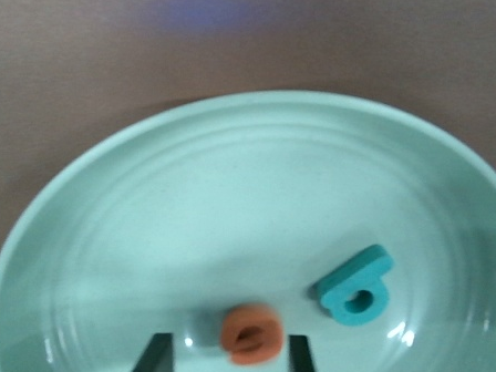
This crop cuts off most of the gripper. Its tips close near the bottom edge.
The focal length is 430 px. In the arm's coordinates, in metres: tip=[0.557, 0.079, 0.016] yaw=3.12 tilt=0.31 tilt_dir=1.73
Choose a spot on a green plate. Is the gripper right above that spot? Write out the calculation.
Green plate: at (71, 214)
Spot straight below the gripper: (232, 351)
Offset right in the picture: about -0.049 m
Offset up in the picture: about 0.062 m
Picture right, in the arm's axes = (cos(yaw), sin(yaw)) = (cos(3.12), sin(3.12)) = (-1.000, 0.022)
Picture up, in the arm's axes = (-sin(yaw), cos(yaw)) = (-0.022, -1.000)
Move = offset right * picture right + offset up * picture up = -0.049 * (-1.000, 0.022) + 0.062 * (-0.022, -1.000) = (0.048, -0.063) m
Target = tip + move = (0.557, 0.079) + (0.048, -0.063) = (0.605, 0.016) m
Distance to move = sqrt(0.048^2 + (-0.063)^2) = 0.079 m
Lined up (within 0.02 m)? 0.079 >= 0.02, so no
